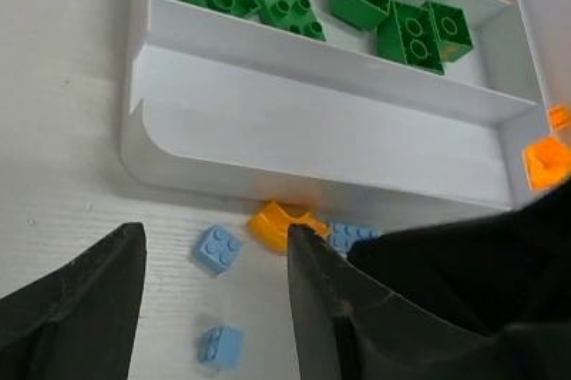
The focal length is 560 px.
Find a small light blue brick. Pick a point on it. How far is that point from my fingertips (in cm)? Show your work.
Where the fingertips would meet: pixel (223, 235), depth ≈ 14.9 cm
Small light blue brick: pixel (218, 245), depth ≈ 25.0 cm
Ahead = object depth - fingertip depth = 25.0 - 14.9 = 10.1 cm
Right of the fingertips ≈ -0.6 cm
Down from the fingertips ≈ 1.6 cm
Total distance = √(ahead² + right² + down²) = √(10.1² + (-0.6)² + 1.6²) = 10.2 cm
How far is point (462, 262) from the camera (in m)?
0.198
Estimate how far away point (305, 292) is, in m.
0.114
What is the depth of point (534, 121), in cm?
35.6
